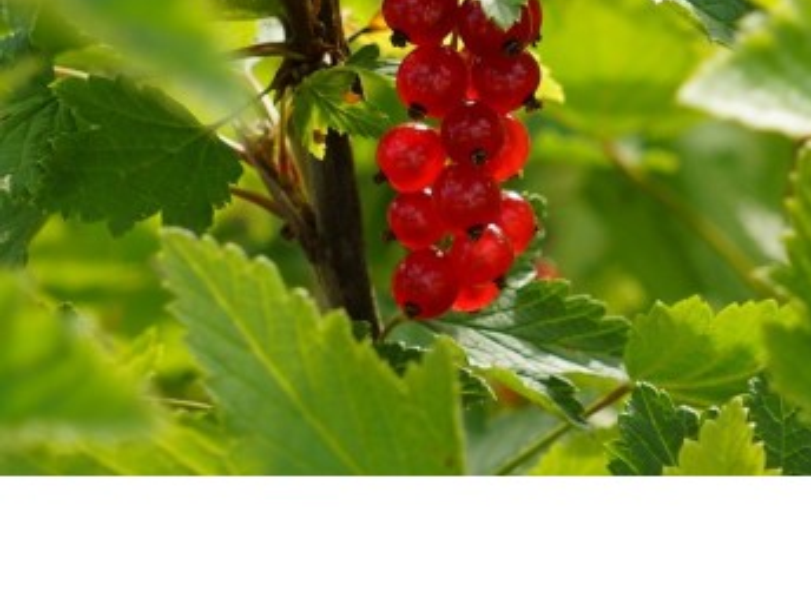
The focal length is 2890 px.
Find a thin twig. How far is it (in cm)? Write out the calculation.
Pixel: (559, 432)
Endpoints: (496, 474), (633, 385)
Span in pixels = sqrt((633 - 496)^2 + (474 - 385)^2) = 163 px
Actual span: about 2.0 cm
Depth = focal length * actual span / span in pixels = 2890 * 2.0 / 163 = 35.5 cm
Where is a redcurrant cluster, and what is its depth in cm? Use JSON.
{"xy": [458, 140], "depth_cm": 34.7}
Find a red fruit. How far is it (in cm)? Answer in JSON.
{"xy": [493, 34], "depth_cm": 34.1}
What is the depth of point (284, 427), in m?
0.251
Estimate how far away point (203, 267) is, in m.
0.252
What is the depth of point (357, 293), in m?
0.346
